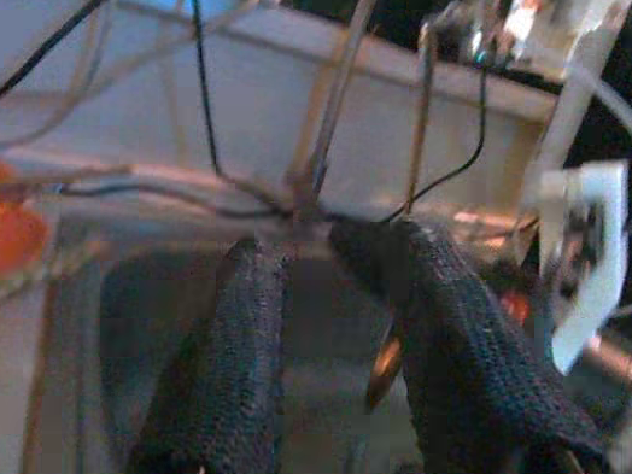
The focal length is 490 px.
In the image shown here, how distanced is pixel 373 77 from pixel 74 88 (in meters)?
0.327

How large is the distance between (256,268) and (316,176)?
474 mm

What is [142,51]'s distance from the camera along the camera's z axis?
0.465m

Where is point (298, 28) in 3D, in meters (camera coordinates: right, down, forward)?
(-0.019, -0.218, 0.503)

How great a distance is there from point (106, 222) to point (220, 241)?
0.359 ft

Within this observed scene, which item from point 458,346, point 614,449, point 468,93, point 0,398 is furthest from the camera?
point 468,93

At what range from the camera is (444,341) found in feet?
0.225

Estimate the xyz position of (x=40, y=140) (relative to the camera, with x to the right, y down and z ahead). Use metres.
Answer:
(-0.269, -0.094, 0.459)

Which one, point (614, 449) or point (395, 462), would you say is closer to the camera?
point (614, 449)

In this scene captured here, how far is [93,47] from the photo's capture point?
44.1 centimetres

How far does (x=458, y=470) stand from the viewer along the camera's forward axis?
0.063 meters

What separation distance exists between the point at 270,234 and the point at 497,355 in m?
0.494

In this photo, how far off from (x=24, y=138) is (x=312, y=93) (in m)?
0.306

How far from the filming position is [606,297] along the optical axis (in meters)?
0.192

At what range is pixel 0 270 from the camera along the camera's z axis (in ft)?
1.054

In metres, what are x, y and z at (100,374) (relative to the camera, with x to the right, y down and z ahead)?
(-0.124, 0.079, 0.277)

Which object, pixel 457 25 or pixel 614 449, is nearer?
pixel 614 449

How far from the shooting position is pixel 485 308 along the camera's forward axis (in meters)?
0.070

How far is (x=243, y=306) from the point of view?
2.84 inches

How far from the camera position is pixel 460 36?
1.155 ft

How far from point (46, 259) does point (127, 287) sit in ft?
0.233

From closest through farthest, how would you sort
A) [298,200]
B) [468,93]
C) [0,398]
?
[0,398] → [298,200] → [468,93]

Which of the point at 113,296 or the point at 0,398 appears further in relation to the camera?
the point at 113,296
